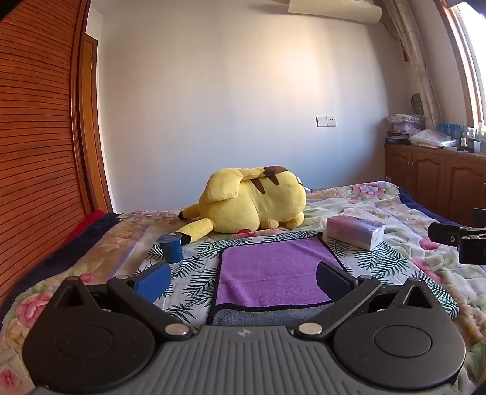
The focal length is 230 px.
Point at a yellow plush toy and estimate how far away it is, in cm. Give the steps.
Position in the image: (255, 200)
Edge pixels: (197, 202), (306, 197)
Span in pixels = sqrt((306 - 197)^2 + (202 - 197)^2) = 109 px
True span ≈ 38.7 cm
Depth = focal length * true span / span in pixels = 230 * 38.7 / 109 = 81.7 cm
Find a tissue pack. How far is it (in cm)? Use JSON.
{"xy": [355, 232], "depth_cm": 55.2}
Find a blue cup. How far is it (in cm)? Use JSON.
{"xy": [171, 248], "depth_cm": 56.4}
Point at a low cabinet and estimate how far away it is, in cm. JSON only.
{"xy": [437, 179], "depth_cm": 112.2}
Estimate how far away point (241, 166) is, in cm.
180.0
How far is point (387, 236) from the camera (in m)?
0.62
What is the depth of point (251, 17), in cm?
140.4
